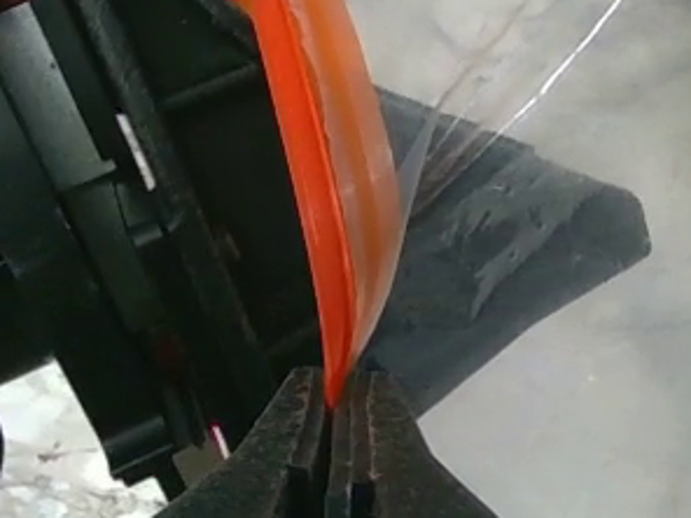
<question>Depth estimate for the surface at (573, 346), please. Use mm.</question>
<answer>approximately 305mm</answer>
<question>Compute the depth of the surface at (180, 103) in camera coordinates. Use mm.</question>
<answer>approximately 147mm</answer>
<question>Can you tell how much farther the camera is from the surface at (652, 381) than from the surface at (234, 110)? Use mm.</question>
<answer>approximately 145mm</answer>
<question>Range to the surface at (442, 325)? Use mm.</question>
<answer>approximately 170mm</answer>
